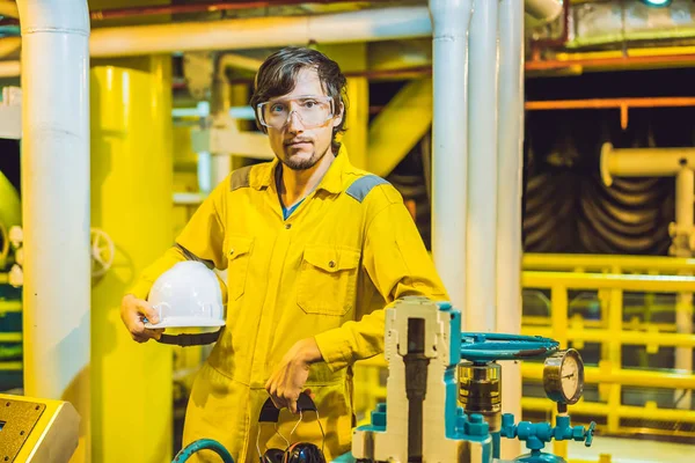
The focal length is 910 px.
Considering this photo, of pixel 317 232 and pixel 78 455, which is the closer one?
pixel 317 232

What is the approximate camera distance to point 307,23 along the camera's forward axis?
3.93 metres

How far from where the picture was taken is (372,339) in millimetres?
2123

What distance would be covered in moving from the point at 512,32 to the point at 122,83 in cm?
172

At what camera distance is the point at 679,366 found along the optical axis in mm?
6473

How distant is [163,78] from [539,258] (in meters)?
2.97

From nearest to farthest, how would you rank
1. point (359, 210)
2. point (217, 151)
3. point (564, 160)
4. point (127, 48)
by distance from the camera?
point (359, 210) → point (127, 48) → point (217, 151) → point (564, 160)

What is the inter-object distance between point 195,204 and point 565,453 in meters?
3.14

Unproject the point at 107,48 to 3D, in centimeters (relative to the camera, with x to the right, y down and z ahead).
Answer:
(-108, -83, 411)

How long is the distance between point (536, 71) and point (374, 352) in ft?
14.2

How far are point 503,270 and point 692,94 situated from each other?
5.98 metres

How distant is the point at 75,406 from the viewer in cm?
324

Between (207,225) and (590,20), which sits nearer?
(207,225)

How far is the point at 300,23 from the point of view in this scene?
3.94m

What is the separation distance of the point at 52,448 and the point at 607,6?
483 cm

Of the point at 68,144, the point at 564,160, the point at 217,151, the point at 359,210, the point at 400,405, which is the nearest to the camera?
the point at 400,405

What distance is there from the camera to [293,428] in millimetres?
2238

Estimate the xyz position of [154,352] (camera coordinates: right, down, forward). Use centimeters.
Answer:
(-89, 56, 422)

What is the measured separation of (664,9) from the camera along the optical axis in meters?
5.80

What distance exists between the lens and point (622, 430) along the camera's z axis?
5496 mm

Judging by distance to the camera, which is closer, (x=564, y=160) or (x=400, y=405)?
(x=400, y=405)

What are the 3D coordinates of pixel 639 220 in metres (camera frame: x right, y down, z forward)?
(3.07, -0.12, 9.57)

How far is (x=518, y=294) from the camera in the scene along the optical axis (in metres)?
3.83
